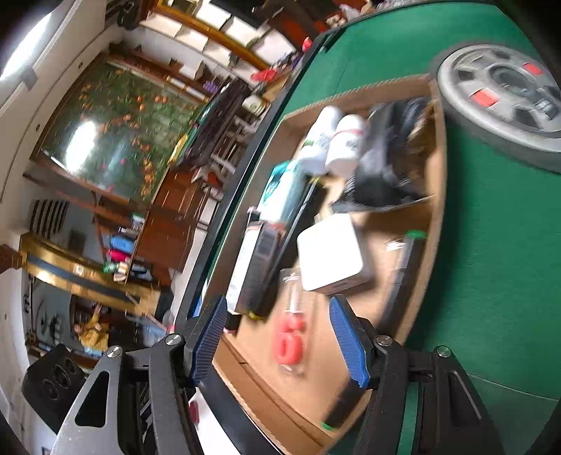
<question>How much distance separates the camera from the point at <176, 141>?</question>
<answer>Close to 2.504 m.</answer>
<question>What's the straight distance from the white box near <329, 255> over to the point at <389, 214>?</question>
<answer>0.056 m</answer>
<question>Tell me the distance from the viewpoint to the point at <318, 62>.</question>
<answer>Its depth is about 0.343 m.</answer>
